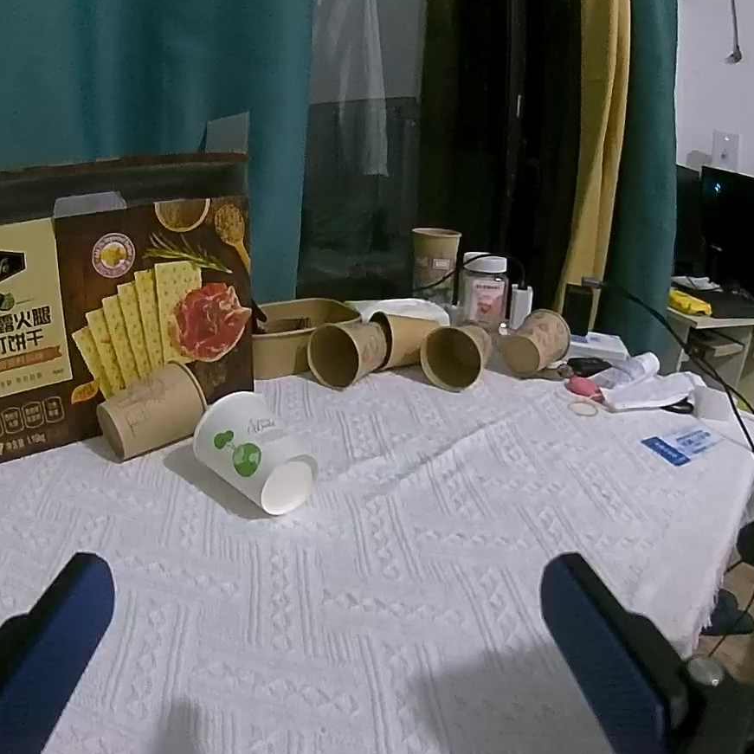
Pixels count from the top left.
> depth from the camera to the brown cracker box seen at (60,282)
415 millimetres.
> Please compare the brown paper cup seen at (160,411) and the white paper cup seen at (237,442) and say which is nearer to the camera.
The white paper cup.
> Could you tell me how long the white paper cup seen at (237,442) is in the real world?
101 millimetres.
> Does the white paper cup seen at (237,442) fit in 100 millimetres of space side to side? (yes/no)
Yes.
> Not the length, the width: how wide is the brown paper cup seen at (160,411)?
60 millimetres.
